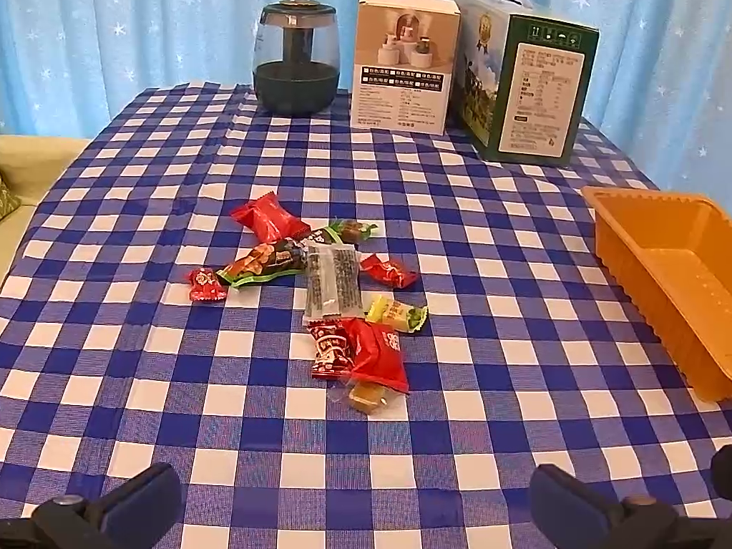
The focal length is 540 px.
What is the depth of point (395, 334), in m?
0.392
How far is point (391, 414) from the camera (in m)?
0.365
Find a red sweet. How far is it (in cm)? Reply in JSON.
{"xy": [388, 271], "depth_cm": 45.2}
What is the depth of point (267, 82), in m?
0.692
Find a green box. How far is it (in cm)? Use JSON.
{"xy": [522, 68], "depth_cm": 56.9}
